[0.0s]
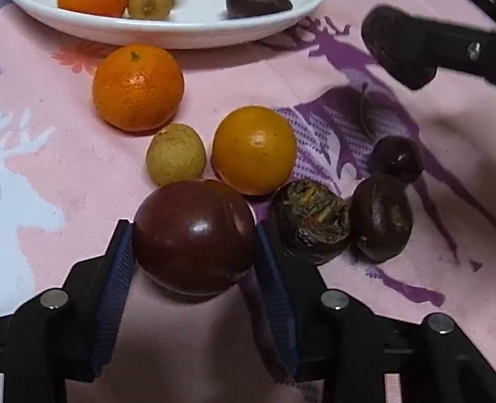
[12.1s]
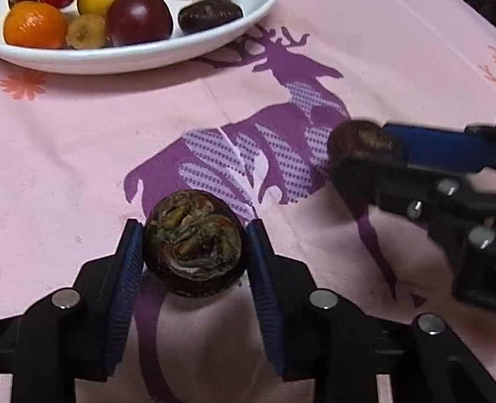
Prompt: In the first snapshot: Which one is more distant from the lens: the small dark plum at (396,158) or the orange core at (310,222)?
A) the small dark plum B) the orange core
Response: A) the small dark plum

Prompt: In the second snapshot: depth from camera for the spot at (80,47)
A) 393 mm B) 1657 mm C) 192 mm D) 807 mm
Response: C) 192 mm

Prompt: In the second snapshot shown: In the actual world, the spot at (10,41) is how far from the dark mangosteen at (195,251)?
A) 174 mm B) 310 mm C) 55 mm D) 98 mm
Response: A) 174 mm

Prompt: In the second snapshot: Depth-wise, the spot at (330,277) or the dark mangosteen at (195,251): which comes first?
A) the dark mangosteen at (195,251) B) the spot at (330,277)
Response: A) the dark mangosteen at (195,251)

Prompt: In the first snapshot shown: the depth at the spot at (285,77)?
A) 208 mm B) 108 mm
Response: A) 208 mm

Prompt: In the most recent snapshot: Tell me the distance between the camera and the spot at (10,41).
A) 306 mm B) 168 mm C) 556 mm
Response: B) 168 mm

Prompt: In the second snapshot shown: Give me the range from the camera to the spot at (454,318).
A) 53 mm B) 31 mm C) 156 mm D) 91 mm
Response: C) 156 mm

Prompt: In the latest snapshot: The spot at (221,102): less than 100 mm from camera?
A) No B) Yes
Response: A) No

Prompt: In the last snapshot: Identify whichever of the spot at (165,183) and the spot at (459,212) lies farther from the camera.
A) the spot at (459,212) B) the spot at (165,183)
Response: B) the spot at (165,183)

